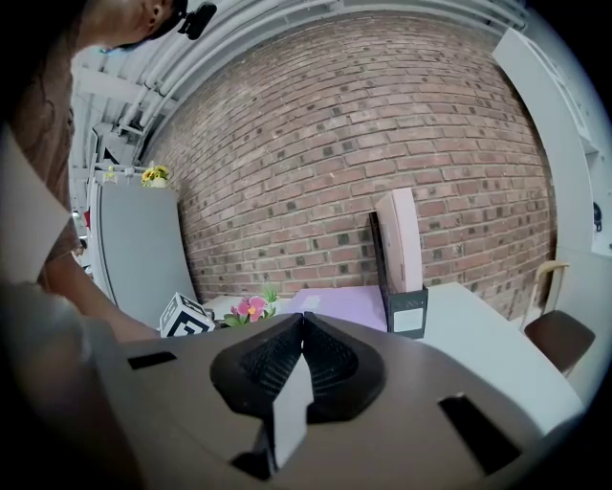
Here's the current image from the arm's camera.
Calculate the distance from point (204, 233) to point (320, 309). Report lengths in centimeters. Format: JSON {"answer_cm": 82.7}
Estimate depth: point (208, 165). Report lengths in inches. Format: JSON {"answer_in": 28.3}
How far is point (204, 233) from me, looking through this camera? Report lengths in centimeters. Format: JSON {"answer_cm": 79.7}
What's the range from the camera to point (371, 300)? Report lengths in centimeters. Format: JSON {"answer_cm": 41.1}
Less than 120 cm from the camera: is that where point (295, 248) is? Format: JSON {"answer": true}
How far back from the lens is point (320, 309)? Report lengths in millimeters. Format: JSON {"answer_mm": 427}
